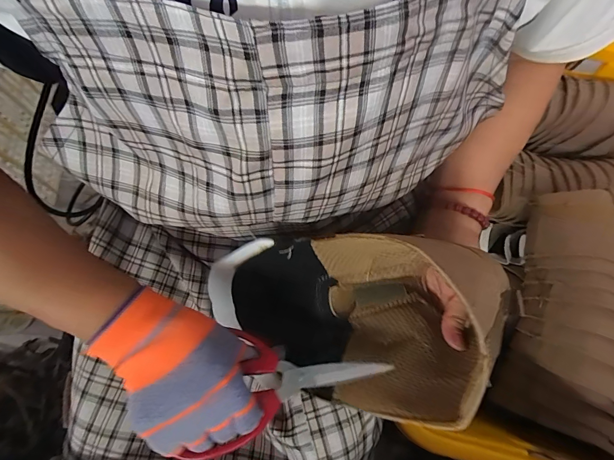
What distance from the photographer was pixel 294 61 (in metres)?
0.149

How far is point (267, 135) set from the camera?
17.9 centimetres

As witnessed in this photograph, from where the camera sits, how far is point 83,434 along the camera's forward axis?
31.7 cm

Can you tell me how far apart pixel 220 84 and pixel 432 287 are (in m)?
0.285

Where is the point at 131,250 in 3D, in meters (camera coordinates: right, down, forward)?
(-0.194, 0.022, 0.367)

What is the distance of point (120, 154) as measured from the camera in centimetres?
24.2

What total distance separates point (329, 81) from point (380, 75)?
0.027m

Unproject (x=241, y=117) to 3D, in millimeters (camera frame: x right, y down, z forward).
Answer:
(-34, -59, 173)

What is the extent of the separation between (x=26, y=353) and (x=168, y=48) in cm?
96.1

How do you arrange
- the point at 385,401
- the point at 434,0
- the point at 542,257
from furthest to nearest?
the point at 542,257 → the point at 385,401 → the point at 434,0

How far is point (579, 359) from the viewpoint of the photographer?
1.473 ft

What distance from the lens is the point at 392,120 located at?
19.7cm

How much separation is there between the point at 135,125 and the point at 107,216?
0.619 ft

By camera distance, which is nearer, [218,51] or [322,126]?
[218,51]

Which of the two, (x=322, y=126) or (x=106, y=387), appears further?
(x=106, y=387)

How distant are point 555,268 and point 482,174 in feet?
0.884

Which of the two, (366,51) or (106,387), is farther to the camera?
(106,387)

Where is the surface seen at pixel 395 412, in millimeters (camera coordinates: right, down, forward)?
(70, 144, 263)

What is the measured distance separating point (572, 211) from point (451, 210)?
1.039 feet

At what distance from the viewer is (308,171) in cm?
20.2

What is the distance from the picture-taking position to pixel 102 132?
9.19 inches

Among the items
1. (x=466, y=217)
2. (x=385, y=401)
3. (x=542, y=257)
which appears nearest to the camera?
(x=385, y=401)

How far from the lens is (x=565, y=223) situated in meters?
0.495
